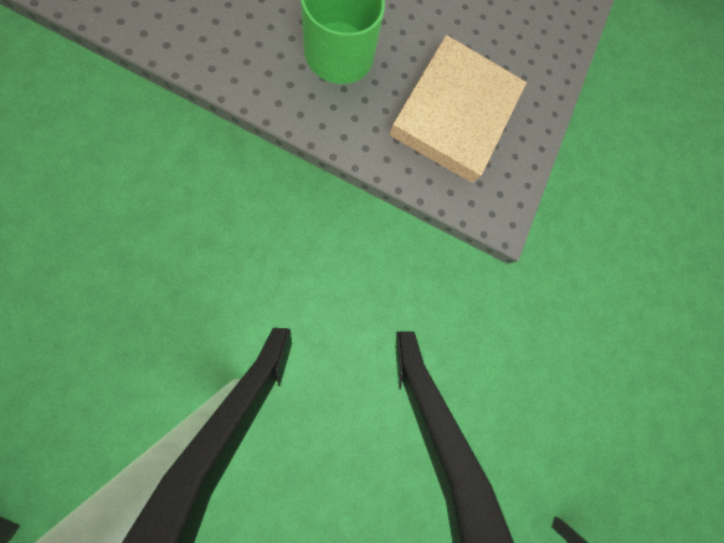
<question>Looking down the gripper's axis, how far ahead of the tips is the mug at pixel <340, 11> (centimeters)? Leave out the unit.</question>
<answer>37.3</answer>
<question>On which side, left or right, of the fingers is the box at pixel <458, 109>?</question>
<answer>right</answer>
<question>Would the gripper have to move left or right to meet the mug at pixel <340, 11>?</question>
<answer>left</answer>
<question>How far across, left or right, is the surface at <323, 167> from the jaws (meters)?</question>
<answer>0.045 left</answer>
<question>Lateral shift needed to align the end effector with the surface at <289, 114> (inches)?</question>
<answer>3.3 left</answer>
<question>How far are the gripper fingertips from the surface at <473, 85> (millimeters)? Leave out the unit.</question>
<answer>374</answer>
